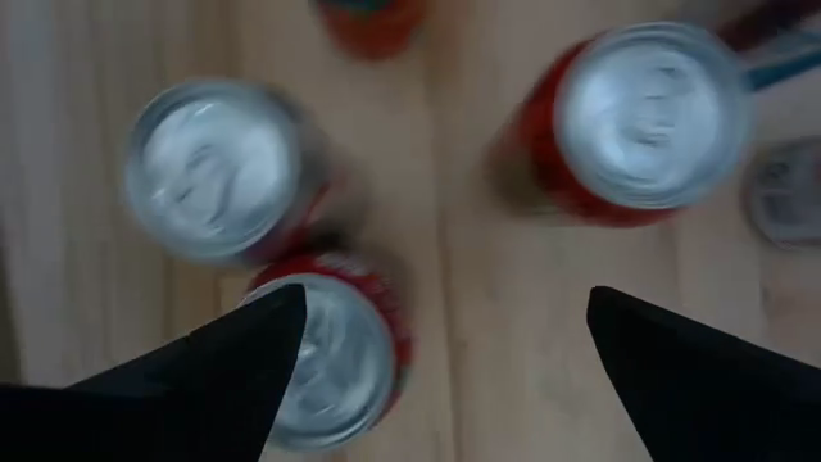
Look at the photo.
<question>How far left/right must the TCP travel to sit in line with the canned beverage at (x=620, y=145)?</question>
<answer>5.0 centimeters to the right</answer>
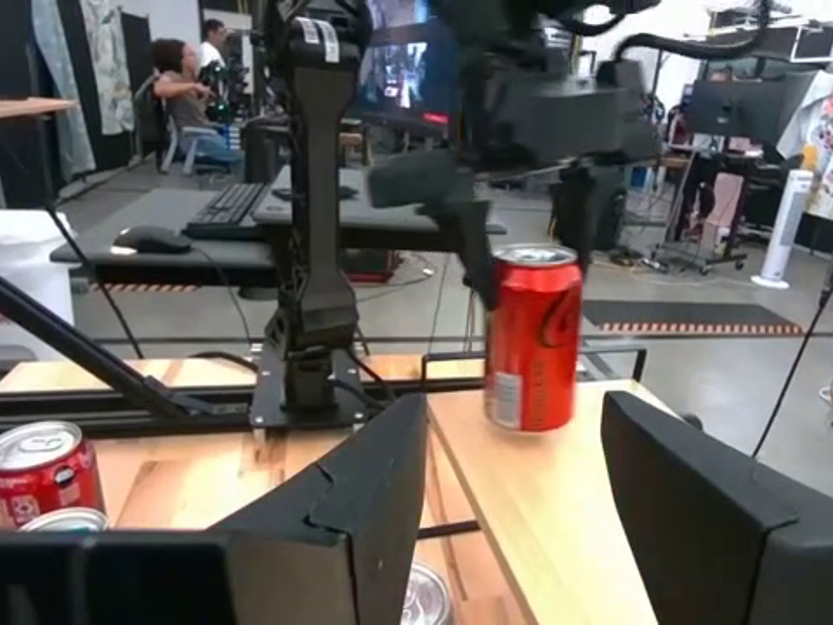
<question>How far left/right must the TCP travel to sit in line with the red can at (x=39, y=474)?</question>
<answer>29.0 centimeters to the left</answer>
